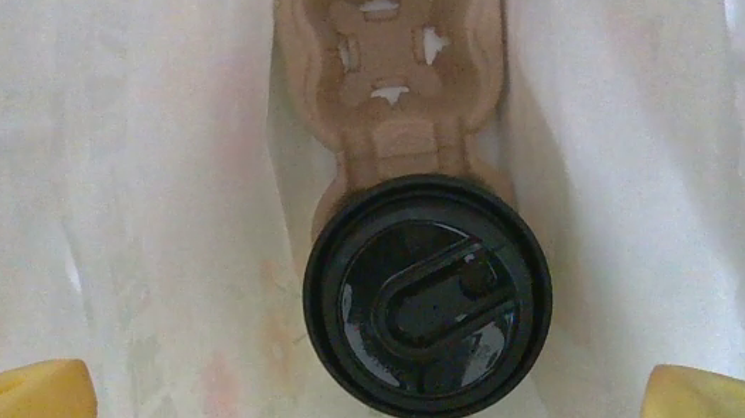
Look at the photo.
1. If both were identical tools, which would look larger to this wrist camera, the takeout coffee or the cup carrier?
The takeout coffee.
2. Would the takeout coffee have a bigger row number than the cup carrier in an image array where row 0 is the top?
Yes.
